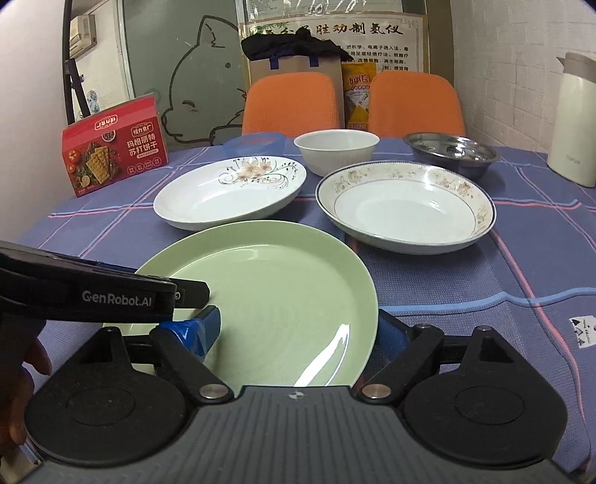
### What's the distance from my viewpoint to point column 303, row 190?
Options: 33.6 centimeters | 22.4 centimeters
33.6 centimeters

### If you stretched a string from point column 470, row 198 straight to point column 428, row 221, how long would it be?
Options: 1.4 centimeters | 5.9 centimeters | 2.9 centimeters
5.9 centimeters

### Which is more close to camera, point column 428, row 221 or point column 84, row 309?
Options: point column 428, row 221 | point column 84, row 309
point column 84, row 309

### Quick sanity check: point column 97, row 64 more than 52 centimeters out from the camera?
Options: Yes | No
Yes

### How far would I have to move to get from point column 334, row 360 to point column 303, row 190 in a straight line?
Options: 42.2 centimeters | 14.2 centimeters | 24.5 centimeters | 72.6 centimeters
24.5 centimeters

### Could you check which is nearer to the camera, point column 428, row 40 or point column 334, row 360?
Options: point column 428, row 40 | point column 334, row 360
point column 334, row 360

